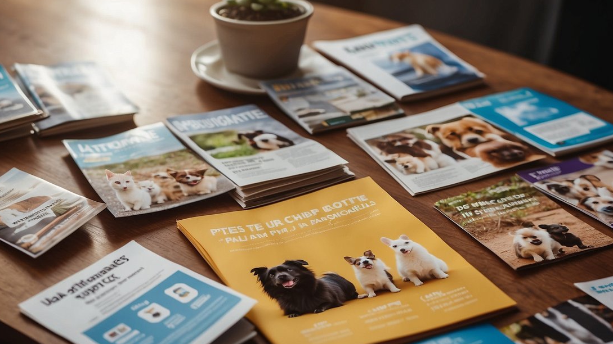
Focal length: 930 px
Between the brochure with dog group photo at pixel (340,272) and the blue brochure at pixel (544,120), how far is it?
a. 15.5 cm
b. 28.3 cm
b. 28.3 cm
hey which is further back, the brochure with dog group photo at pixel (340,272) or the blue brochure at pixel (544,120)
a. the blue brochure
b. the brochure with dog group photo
a. the blue brochure
